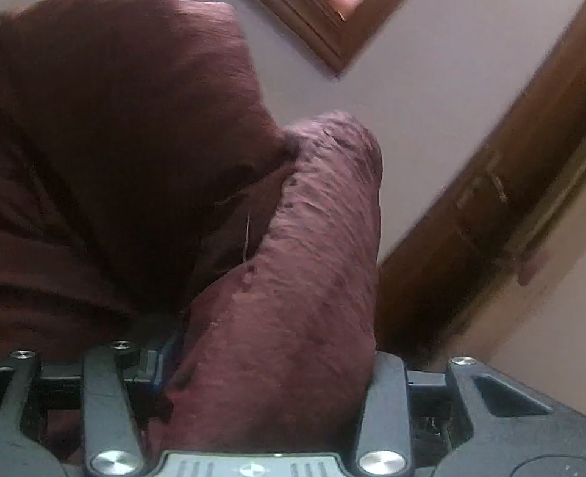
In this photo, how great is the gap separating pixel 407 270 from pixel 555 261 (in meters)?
0.638

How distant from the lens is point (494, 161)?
3.707 feet

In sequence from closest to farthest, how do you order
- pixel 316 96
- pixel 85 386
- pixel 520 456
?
pixel 520 456
pixel 85 386
pixel 316 96

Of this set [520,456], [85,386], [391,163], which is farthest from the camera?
[391,163]

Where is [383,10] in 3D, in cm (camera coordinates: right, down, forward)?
(15.0, -35.7, 65.0)

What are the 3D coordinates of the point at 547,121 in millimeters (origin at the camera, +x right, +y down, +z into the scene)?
(762, -338, 1172)

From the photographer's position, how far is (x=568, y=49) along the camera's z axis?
101.5 cm

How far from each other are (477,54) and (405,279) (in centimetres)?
63.6

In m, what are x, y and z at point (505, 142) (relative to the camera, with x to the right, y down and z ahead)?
(0.569, -0.250, 1.103)

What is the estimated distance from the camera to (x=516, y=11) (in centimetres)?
82.3

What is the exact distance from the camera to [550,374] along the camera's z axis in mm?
1394

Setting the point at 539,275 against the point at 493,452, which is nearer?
the point at 493,452

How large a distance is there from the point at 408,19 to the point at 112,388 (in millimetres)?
777

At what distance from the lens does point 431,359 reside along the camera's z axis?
4.678 feet

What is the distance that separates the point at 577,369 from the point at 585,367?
0.029 meters

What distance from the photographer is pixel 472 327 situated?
1393 millimetres

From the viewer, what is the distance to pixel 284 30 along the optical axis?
60.9cm

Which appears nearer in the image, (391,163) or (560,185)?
(391,163)

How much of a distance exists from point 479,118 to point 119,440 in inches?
41.87

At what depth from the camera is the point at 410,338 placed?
1.491m

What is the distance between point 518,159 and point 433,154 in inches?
16.53

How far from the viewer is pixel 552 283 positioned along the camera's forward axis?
149.2 centimetres

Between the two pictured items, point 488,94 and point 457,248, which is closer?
point 488,94
